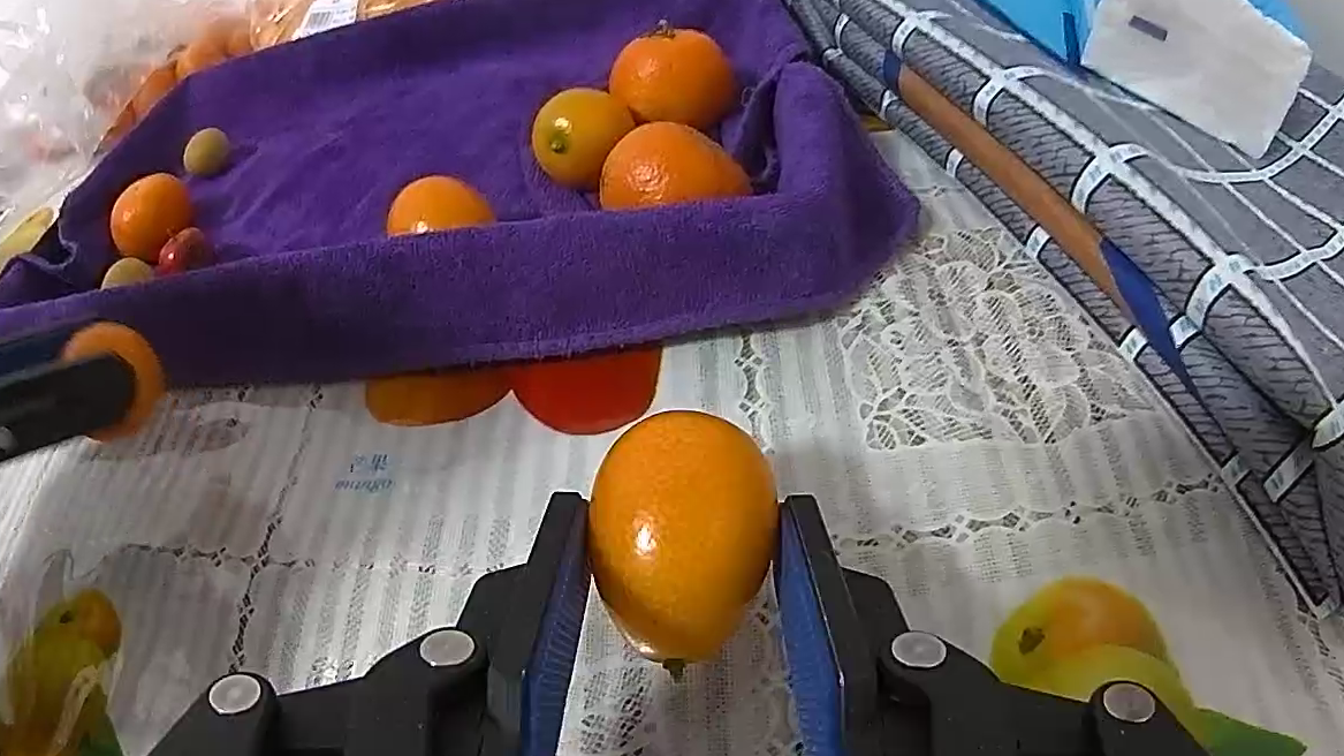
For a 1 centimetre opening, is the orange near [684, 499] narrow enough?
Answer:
no
